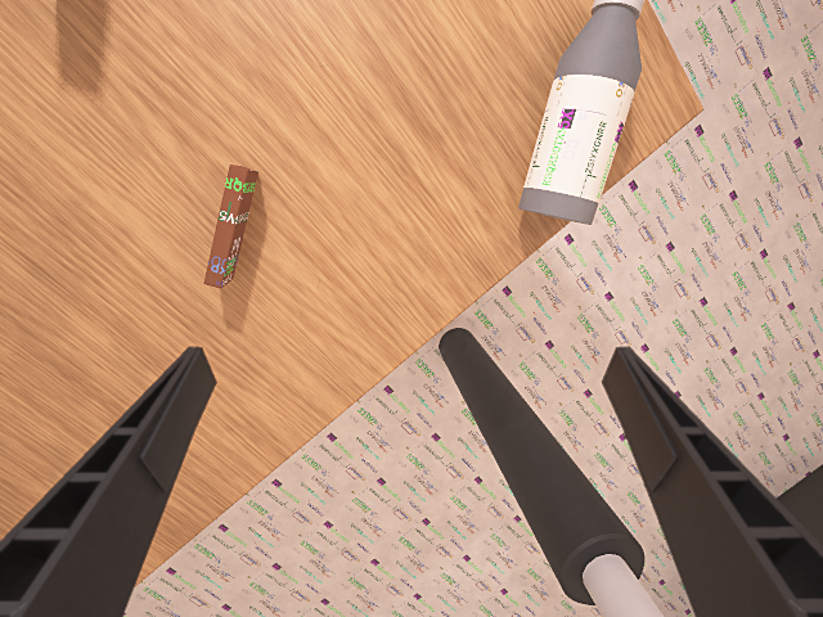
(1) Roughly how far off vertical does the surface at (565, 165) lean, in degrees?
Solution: 58°
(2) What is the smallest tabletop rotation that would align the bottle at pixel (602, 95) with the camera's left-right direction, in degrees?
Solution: 77°
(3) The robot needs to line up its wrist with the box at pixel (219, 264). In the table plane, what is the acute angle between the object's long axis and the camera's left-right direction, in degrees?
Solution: 71°
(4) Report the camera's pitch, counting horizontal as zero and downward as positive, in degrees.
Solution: 72°
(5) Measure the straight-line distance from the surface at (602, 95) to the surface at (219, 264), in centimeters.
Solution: 26.6 cm
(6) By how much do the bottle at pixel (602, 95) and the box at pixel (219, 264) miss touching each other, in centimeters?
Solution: 18.4 cm
